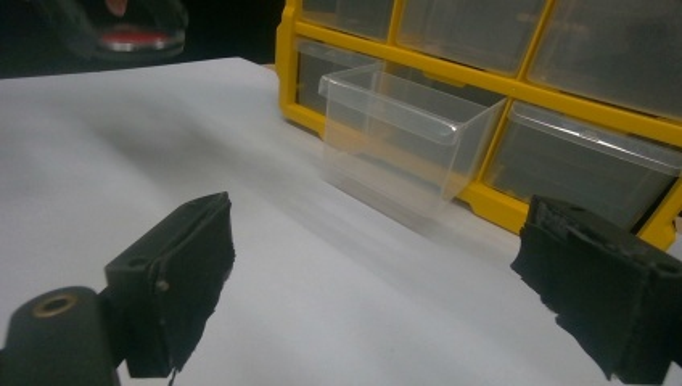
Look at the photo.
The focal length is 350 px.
Q1. which one is more distant the surface at (x=644, y=198) or the surface at (x=378, y=60)
A1. The surface at (x=378, y=60).

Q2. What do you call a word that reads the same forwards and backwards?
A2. A palindrome

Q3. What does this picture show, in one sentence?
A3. It shows dark gripper fingers over a white surface, facing a yellow cabinet of clear drawers with one drawer open.

Q4. Compare the red-centred case near (x=129, y=37) with the surface at (x=311, y=238): which one is closer to the camera?
A4. The red-centred case near (x=129, y=37).

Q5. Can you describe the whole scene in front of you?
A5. I'm looking across a white surface toward a yellow-framed cabinet with clear plastic drawers, and one drawer in the bottom row is pulled out. My two dark, worn gripper fingers reach in from the left and right. At the top left, against a dark background, there is a blurry dark object with a red part.

Q6. What's the z-distance of the surface at (x=435, y=258) from the camera?
A6. 270 mm.

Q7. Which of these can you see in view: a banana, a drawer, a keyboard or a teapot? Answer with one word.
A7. Drawer

Q8. What's the straight distance from the surface at (x=311, y=238) over to the red-centred case near (x=129, y=37)?
A8. 179 mm.

